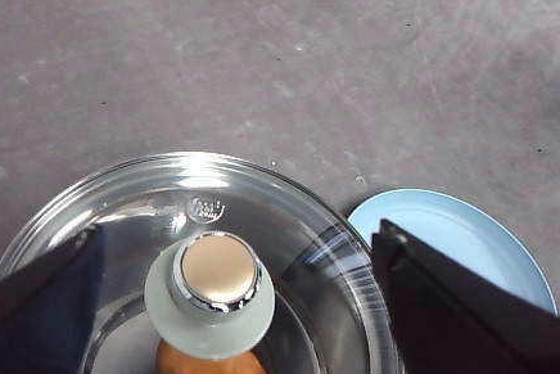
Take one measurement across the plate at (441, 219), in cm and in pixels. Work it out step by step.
Actual size ≈ 17.0 cm
Edges: (364, 203), (540, 268)
Apparent size = √((540 − 364)² + (268 − 203)²) = 188 px
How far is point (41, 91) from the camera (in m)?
0.61
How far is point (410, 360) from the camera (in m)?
0.11
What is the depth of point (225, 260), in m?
0.30
